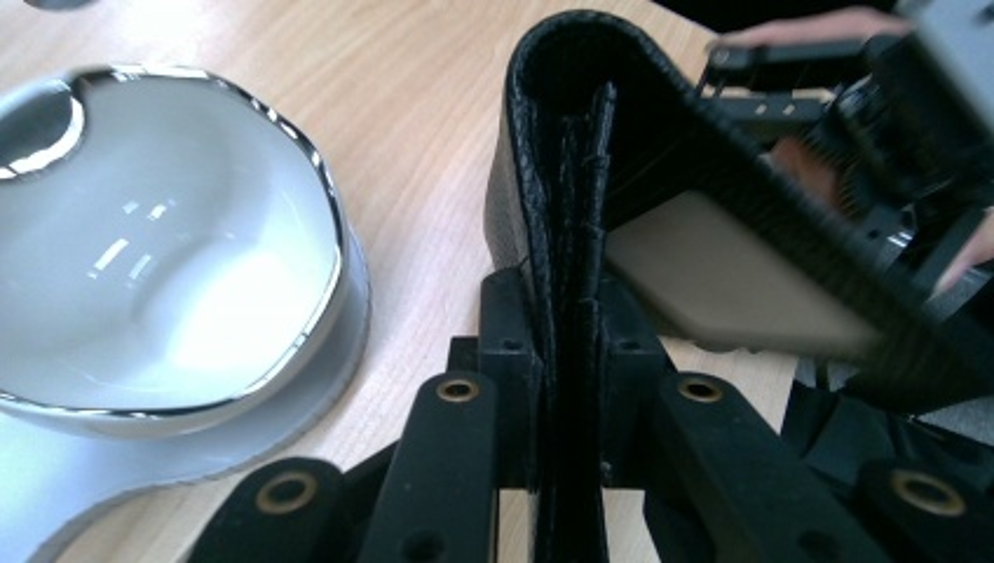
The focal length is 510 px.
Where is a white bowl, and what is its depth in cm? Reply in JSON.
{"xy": [176, 235], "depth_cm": 24.7}
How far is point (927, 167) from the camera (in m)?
0.18
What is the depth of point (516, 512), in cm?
24.3
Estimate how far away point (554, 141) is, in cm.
10.6
